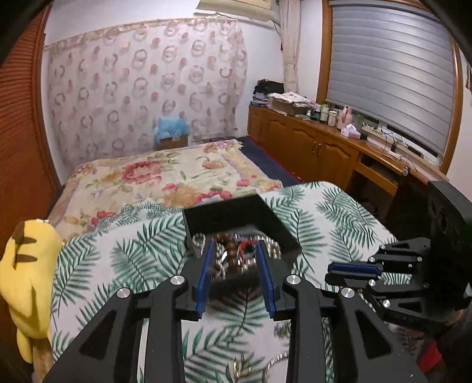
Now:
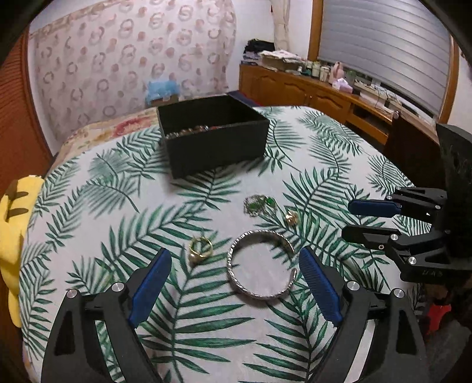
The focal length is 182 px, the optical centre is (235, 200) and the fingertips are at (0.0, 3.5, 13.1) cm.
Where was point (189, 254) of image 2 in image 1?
[233, 372]
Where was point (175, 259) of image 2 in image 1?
[222, 375]
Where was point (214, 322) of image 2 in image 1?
out of view
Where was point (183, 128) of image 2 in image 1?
[210, 231]
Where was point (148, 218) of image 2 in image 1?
[192, 340]
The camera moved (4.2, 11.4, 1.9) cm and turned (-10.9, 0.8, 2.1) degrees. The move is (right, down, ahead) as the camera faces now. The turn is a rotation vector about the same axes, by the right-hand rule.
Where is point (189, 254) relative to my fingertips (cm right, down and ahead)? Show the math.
Same point in image 1: (233, 372)
Lens distortion: too large to triangulate
Estimated depth ≈ 14.7 cm
Right of the camera ≈ -3.9 cm
Down from the camera ≈ 4.6 cm
Offset = (right, down, depth) − fingertips = (-3.9, 4.6, 14.7) − (0.0, 3.5, 13.1) = (-3.9, 1.1, 1.6) cm
Between the fingers? maybe
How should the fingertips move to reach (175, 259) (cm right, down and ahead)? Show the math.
Same point in image 1: (222, 375)
Lens distortion: too large to triangulate
Estimated depth ≈ 14.4 cm
Right of the camera ≈ -5.1 cm
Down from the camera ≈ 5.0 cm
Offset = (right, down, depth) − fingertips = (-5.1, 5.0, 14.4) − (0.0, 3.5, 13.1) = (-5.1, 1.5, 1.3) cm
Between the fingers? no
